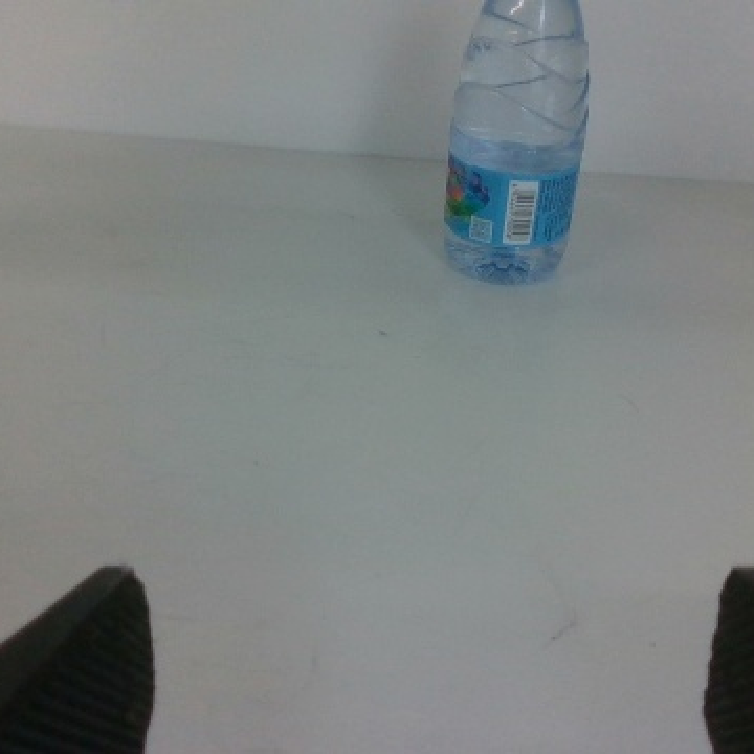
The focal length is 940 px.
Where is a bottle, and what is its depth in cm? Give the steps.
Location: (520, 101)
Endpoints: (451, 135), (580, 145)
Size in pixels = √((580 - 451)² + (145 - 135)²) = 129 px
Real size ≈ 6.2 cm
Depth = focal length · real size / size in pixels = 940 · 6.2 / 129 = 45.2 cm
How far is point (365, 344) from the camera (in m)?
0.427
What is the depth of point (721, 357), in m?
0.436
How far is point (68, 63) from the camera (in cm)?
59.9
